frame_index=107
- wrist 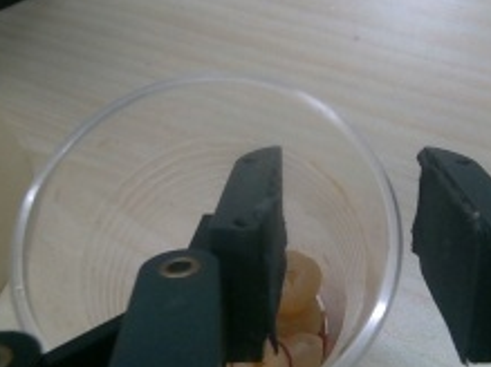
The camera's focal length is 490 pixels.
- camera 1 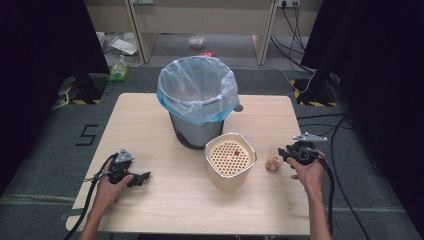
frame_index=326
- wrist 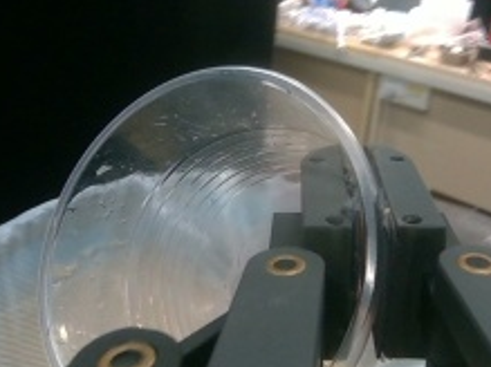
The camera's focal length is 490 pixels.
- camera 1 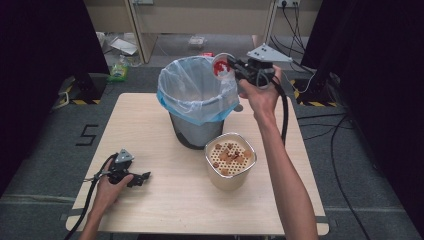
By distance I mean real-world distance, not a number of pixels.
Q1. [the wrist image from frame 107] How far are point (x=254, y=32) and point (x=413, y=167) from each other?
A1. 103 mm

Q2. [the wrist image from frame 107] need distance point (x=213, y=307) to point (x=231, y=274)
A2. 14 mm

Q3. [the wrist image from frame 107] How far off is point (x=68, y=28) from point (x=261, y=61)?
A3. 103 mm

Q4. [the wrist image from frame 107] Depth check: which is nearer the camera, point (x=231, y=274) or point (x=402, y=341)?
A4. point (x=231, y=274)

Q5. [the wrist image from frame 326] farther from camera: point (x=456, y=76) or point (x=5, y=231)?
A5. point (x=456, y=76)

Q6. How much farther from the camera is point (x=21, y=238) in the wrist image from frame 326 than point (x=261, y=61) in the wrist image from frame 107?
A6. 49 mm

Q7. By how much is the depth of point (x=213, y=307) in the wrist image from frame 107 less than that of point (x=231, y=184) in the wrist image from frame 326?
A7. 101 mm

